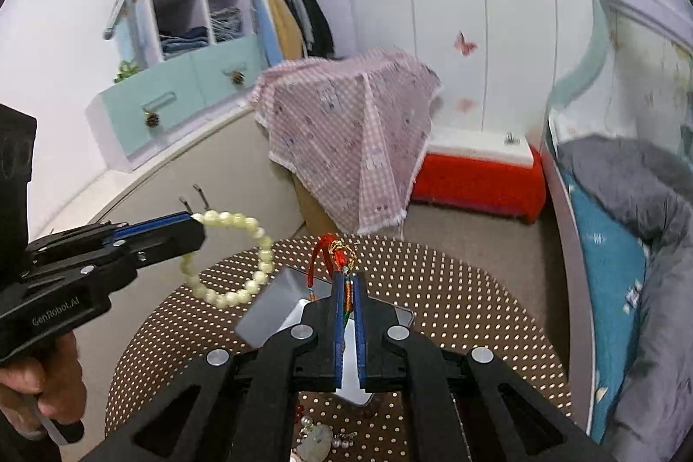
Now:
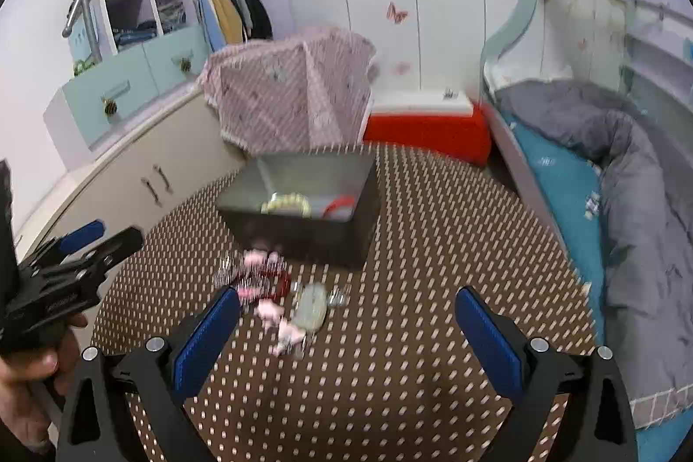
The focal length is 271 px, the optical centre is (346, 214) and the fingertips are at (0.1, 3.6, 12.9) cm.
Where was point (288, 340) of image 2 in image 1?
out of view
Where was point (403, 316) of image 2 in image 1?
out of view
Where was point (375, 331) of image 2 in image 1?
out of view
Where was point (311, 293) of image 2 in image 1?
[319, 433]
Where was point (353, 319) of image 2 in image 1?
out of view
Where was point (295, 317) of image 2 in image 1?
[300, 446]
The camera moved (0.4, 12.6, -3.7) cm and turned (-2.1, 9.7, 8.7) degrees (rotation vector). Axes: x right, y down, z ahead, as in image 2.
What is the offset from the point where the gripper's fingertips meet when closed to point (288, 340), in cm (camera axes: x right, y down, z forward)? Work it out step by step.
In image 1: out of view, so can't triangulate
Estimated depth ~ 19.6 cm
Right of the camera ~ -4.6 cm
Down from the camera ~ 10.1 cm
Offset = (right, down, depth) - fingertips = (-4.6, 10.1, 19.6) - (0.1, 3.6, 12.9) = (-4.7, 6.5, 6.7) cm
Is that point where the fingertips would close? no
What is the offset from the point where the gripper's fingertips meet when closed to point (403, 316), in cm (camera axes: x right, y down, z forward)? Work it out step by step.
In image 1: out of view, so can't triangulate
Estimated depth ~ 20.4 cm
Right of the camera ~ 4.6 cm
Down from the camera ~ 8.2 cm
Offset = (right, down, depth) - fingertips = (4.6, 8.2, 20.4) - (0.1, 3.6, 12.9) = (4.5, 4.6, 7.5) cm
Is that point where the fingertips would close? no
